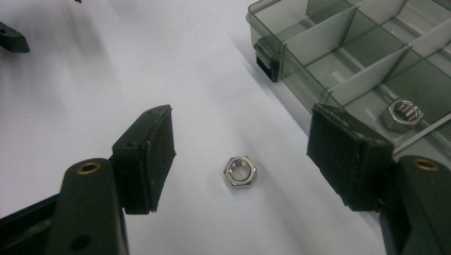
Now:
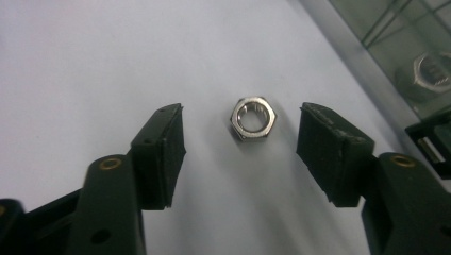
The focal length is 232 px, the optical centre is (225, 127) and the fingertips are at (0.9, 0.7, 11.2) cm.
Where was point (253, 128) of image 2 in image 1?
[240, 178]
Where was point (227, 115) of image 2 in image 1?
[222, 170]
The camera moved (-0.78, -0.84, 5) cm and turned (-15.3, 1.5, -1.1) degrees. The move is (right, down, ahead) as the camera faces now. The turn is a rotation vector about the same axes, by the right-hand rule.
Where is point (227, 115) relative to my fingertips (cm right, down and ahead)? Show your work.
In image 1: (222, 170)
Lens distortion: small
Corrected for the turn = (222, 170) rotated by (15.3, -1.5, 1.1) degrees = (216, 107)
Shift in x = 216 - 227 = -11 px
Pixels from centre = 216 - 225 = -9 px
Depth = (focal length · move right - pixels from centre · move ahead) / shift = (232 · (-0.78) - (-9) · 5) / (-11) = (-180.96 - (-45)) / (-11) = -135.96 / (-11) = 12.4 cm
Right of the camera = (x - centre x) · depth / focal length = (227 - 225) · 12.4 / 232 = 0.1 cm
Down from the camera = (y - centre y) · depth / focal length = (115 - 127) · 12.4 / 232 = -0.6 cm
From the fingertips = (right, down, depth) - fingertips = (0.1, -0.6, 12.4) - (0.9, 0.7, 11.2) = (-0.8, -1.3, 1.2) cm
Between the fingers? no
